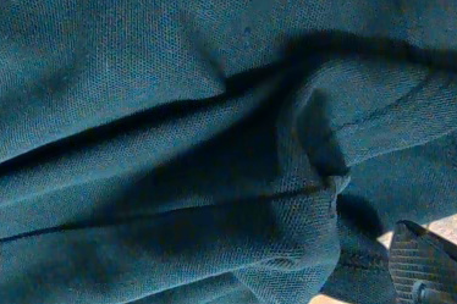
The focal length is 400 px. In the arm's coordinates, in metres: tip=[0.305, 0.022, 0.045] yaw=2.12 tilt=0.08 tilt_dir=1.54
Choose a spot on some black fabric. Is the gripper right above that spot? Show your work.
Black fabric: pixel (147, 77)
Spot straight below the gripper: (182, 143)
Offset right in the picture ≈ -0.011 m
Offset up in the picture ≈ 0.026 m
Picture right, in the arm's axes = (cos(yaw), sin(yaw)) = (cos(2.12), sin(2.12)) = (-0.522, 0.853)
Picture up, in the arm's axes = (-sin(yaw), cos(yaw)) = (-0.853, -0.522)
Move = offset right × picture right + offset up × picture up = -0.011 × (-0.522, 0.853) + 0.026 × (-0.853, -0.522) = (-0.016, -0.023) m
Target = tip + move = (0.305, 0.022) + (-0.016, -0.023) = (0.289, -0.001) m
Distance to move = √((-0.016)² + (-0.023)²) = 0.028 m
Lined up (within 0.02 m)? 0.028 ≥ 0.02, so no
